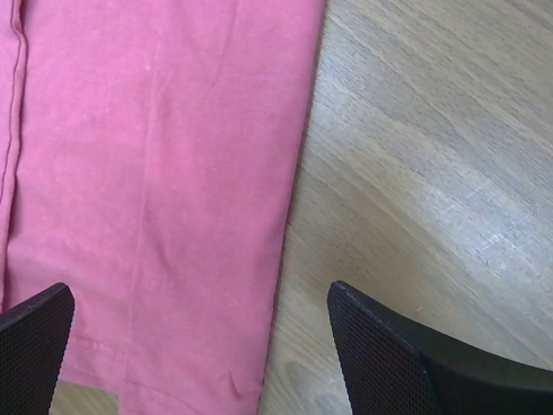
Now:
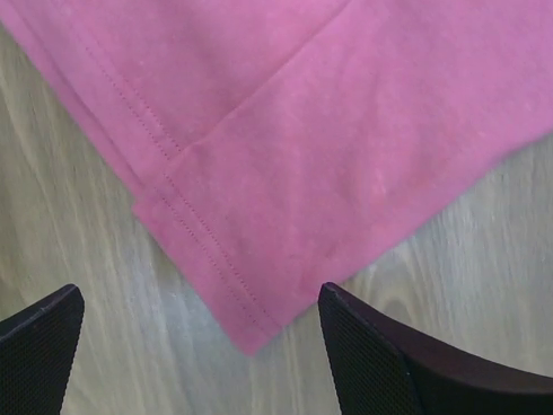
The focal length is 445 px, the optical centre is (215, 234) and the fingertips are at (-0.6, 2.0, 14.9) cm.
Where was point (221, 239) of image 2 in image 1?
[178, 395]
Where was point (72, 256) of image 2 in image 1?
out of view
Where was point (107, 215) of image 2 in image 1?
out of view
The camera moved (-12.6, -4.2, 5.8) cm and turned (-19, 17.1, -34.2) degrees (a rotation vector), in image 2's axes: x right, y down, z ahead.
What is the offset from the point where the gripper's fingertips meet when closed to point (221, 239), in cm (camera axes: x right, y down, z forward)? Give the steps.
In image 1: (178, 395)
Lens distortion: small
Corrected for the turn = (178, 395) rotated by (19, -17.1, 34.2) degrees = (2, 165)
Disparity in x = 2 - 221 = -219 px
Pixels from centre = 2 - 215 = -213 px
Depth = (focal length × move right - pixels from centre × move ahead) / disparity = (445 × (-12.6) - (-213) × 5.8) / (-219) = (-5607 - (-1235.4)) / (-219) = -4371.6 / (-219) = 20.0 cm
Right of the camera = (x - centre x) × depth / focal length = (221 - 215) × 20.0 / 445 = 0.3 cm
Down from the camera = (y - centre y) × depth / focal length = (239 - 234) × 20.0 / 445 = 0.2 cm
From the fingertips = (right, down, depth) - fingertips = (0.3, 0.2, 20.0) - (-0.6, 2.0, 14.9) = (0.9, -1.8, 5.1) cm
If I closed now, would that point be between the fingertips? no
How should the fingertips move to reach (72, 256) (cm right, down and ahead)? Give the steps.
In image 1: out of view, so can't triangulate
Estimated depth ≈ 20.6 cm
Right of the camera = (x - centre x) × depth / focal length = (72 - 215) × 20.6 / 445 = -6.6 cm
Down from the camera = (y - centre y) × depth / focal length = (256 - 234) × 20.6 / 445 = 1.0 cm
From the fingertips = (right, down, depth) - fingertips = (-6.6, 1.0, 20.6) - (-0.6, 2.0, 14.9) = (-6.0, -1.0, 5.7) cm
If I closed now, would that point be between the fingertips? no
